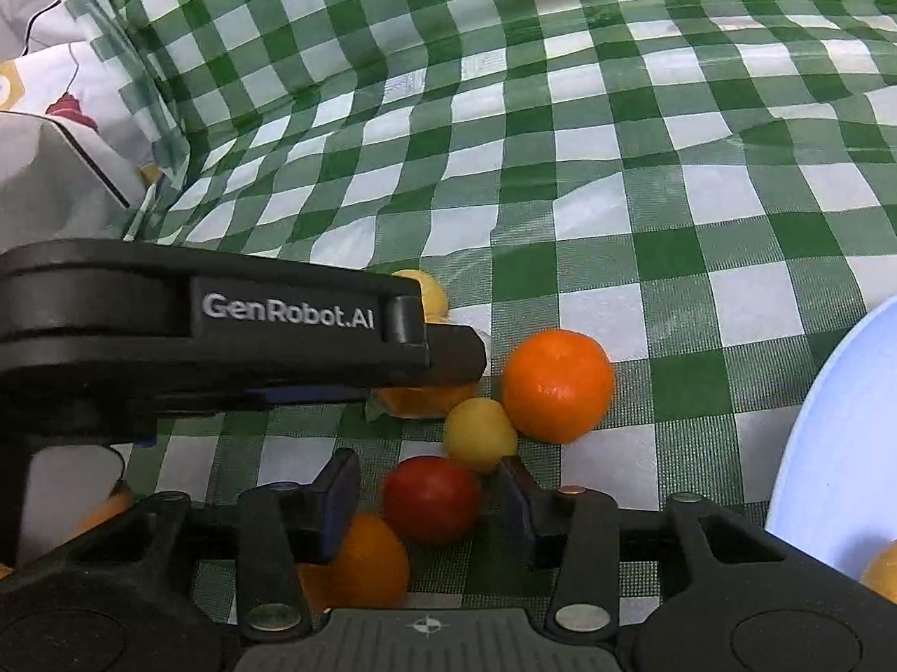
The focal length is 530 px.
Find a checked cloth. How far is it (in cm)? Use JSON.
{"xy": [684, 121], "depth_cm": 23.2}
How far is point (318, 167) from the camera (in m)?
0.32
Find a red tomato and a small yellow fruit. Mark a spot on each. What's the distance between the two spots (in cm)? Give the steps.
Red tomato: pixel (431, 497), depth ≈ 14.9 cm
Small yellow fruit: pixel (477, 437), depth ≈ 16.7 cm
Gap across the image ≈ 2.1 cm
Depth gap = 16.7 − 14.9 = 1.8 cm
Straight-line distance = √(gap across the image² + depth gap²) = √(2.1² + 1.8²) = 2.8 cm
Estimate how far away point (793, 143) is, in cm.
18.9
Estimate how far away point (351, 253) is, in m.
0.25
